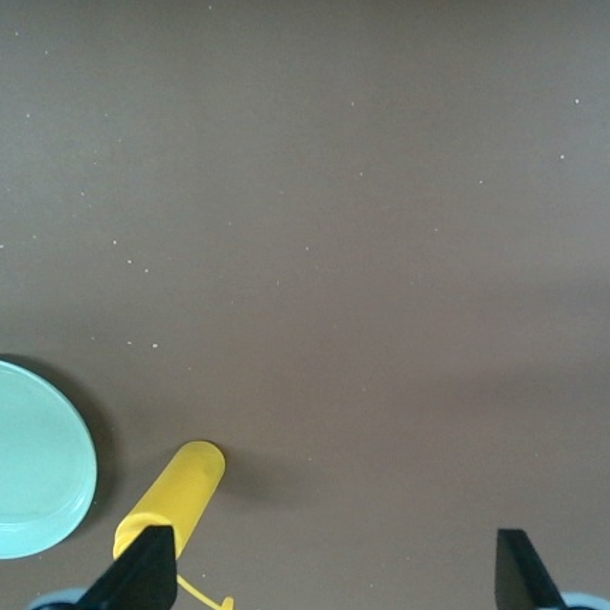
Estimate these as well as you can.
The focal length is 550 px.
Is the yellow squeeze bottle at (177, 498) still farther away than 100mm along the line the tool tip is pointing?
yes

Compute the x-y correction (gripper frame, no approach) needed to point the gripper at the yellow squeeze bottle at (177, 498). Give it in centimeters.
You'd move 14cm to the left and 9cm down.

